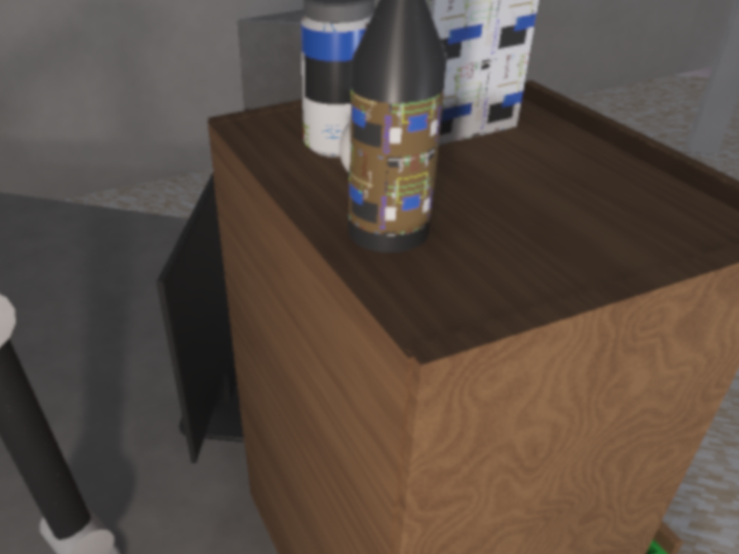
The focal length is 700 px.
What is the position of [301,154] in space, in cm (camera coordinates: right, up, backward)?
(-6.5, 11.2, -65.1)

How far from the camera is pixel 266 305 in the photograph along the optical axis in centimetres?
68.6

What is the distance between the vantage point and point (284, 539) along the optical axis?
2.957 ft

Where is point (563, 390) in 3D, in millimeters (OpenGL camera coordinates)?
(133, -81, -505)

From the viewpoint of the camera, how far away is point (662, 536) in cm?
88.0

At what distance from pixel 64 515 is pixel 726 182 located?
786mm

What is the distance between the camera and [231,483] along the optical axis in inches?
42.29

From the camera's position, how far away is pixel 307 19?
0.60 m

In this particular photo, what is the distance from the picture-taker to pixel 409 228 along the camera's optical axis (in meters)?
0.51

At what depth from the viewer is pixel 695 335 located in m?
0.55

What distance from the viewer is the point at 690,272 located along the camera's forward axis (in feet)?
1.66

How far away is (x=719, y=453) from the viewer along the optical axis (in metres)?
2.15

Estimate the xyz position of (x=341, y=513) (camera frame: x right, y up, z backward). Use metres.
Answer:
(-0.027, -0.219, -0.632)
